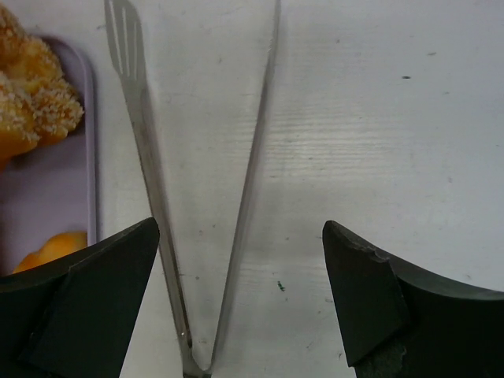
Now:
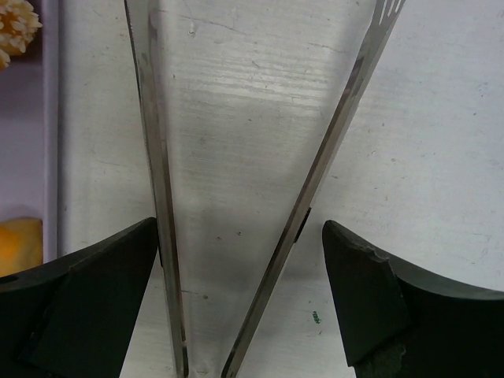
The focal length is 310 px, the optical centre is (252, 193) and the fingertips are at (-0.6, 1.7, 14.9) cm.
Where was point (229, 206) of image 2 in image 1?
[204, 206]
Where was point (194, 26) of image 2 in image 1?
[169, 98]
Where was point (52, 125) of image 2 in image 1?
[91, 170]
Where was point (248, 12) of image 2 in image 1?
[200, 84]
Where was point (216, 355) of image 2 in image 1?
[211, 326]
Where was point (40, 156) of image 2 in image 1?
[85, 190]
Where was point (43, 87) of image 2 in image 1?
[86, 147]
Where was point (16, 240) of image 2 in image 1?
[71, 243]
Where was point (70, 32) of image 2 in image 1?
[100, 114]
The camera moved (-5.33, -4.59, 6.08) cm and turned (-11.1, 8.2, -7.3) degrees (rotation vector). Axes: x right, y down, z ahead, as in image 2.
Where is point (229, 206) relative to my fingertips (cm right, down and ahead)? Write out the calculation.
In image 1: (204, 206)
Lens distortion: small
Without the rotation = (204, 206) rotated by (11.1, -8.2, 7.3) degrees = (159, 136)
Disparity in x = 159 - 229 = -70 px
Pixels from centre = 159 - 252 = -93 px
Depth = (focal length · move right - pixels from centre · move ahead) / disparity = (310 · (-5.33) - (-93) · 6.08) / (-70) = (-1652.3 - (-565.44)) / (-70) = -1086.86 / (-70) = 15.5 cm
Right of the camera = (x - centre x) · depth / focal length = (229 - 252) · 15.5 / 310 = -1.1 cm
Down from the camera = (y - centre y) · depth / focal length = (206 - 193) · 15.5 / 310 = 0.7 cm
From the fingertips = (right, down, depth) - fingertips = (-1.1, 0.7, 15.5) - (-0.6, 1.7, 14.9) = (-0.5, -1.0, 0.6) cm
Between the fingers? maybe
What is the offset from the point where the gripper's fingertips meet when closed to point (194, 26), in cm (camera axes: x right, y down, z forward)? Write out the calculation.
In image 1: (169, 98)
Lens distortion: small
Without the rotation = (169, 98) rotated by (11.1, -8.2, 7.3) degrees = (128, 6)
Disparity in x = 128 - 194 = -66 px
Pixels from centre = 128 - 252 = -124 px
Depth = (focal length · move right - pixels from centre · move ahead) / disparity = (310 · (-5.33) - (-124) · 6.08) / (-66) = (-1652.3 - (-753.92)) / (-66) = -898.38 / (-66) = 13.6 cm
Right of the camera = (x - centre x) · depth / focal length = (194 - 252) · 13.6 / 310 = -2.5 cm
Down from the camera = (y - centre y) · depth / focal length = (26 - 193) · 13.6 / 310 = -7.3 cm
From the fingertips = (right, down, depth) - fingertips = (-2.5, -7.3, 13.6) - (-0.6, 1.7, 14.9) = (-1.9, -9.0, -1.3) cm
Between the fingers? no
